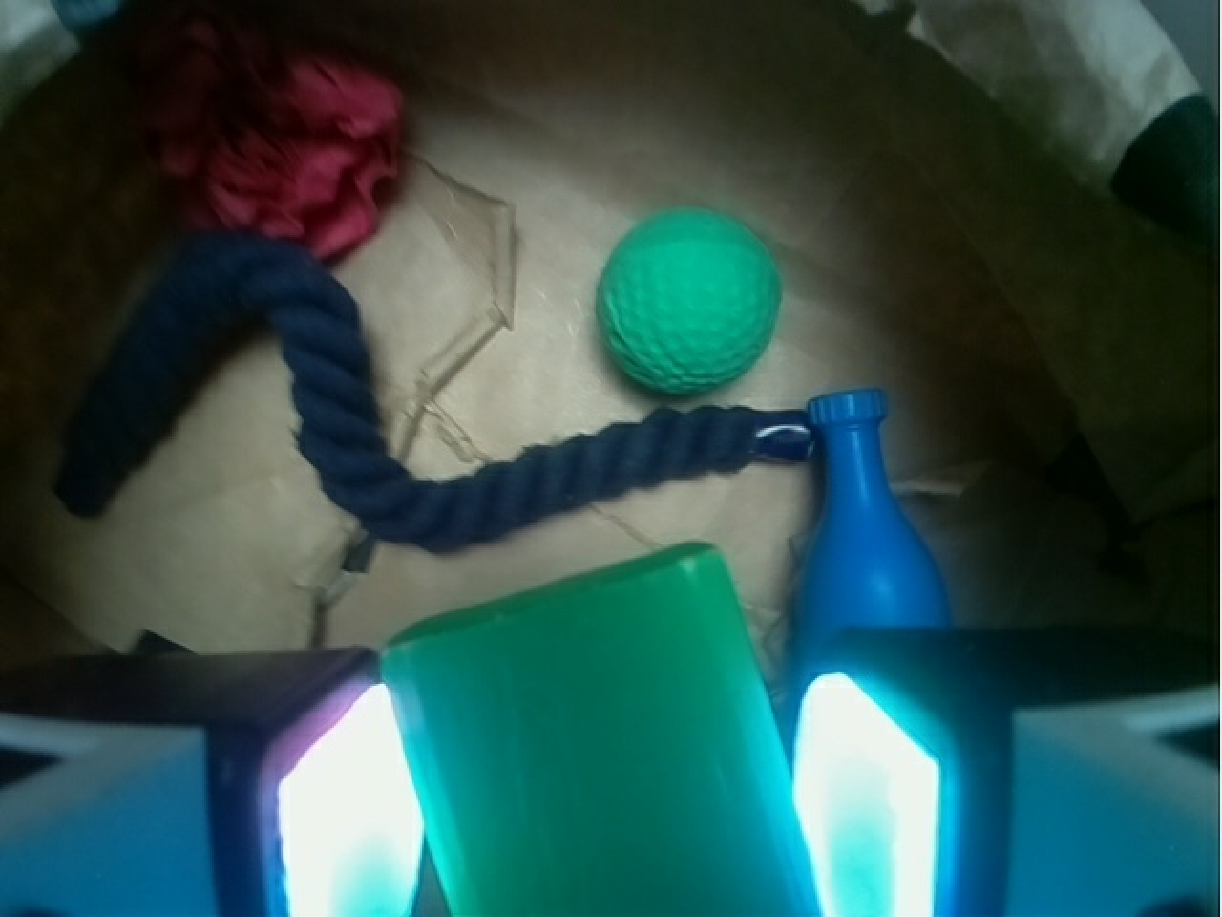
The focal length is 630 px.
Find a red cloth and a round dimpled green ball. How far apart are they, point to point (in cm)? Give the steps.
Red cloth: at (275, 132), depth ≈ 12.9 cm
Round dimpled green ball: at (686, 298), depth ≈ 13.0 cm
Difference across the image ≈ 9.4 cm
Depth difference = 13.0 - 12.9 = 0.1 cm
Straight-line distance = √(difference across the image² + depth difference²) = √(9.4² + 0.1²) = 9.4 cm
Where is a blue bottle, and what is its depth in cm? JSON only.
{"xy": [860, 543], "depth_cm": 13.7}
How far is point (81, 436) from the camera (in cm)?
14.5
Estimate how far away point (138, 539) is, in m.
0.16
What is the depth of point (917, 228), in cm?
13.7
